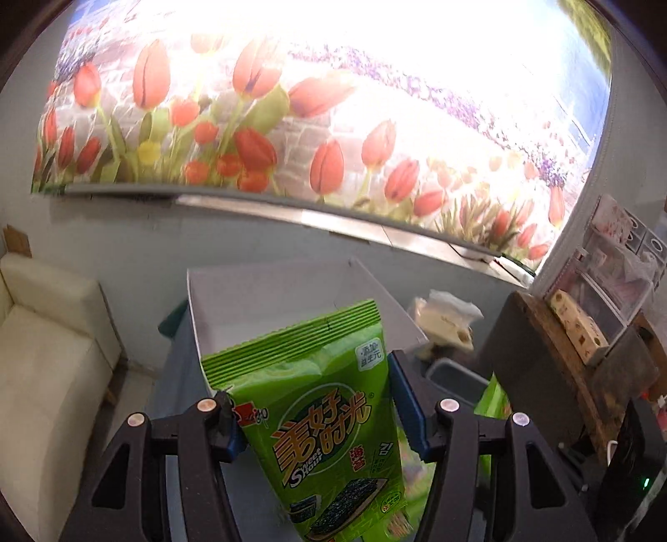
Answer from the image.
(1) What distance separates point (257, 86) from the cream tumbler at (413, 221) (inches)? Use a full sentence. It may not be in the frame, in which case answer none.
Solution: none
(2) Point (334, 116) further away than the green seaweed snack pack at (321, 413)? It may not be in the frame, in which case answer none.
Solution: yes
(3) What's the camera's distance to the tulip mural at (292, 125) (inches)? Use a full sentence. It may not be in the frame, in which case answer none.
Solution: The depth of the tulip mural at (292, 125) is 14.0 in.
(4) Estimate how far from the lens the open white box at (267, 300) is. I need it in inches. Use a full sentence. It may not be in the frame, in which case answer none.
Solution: The camera's distance to the open white box at (267, 300) comes out to 16.3 in.
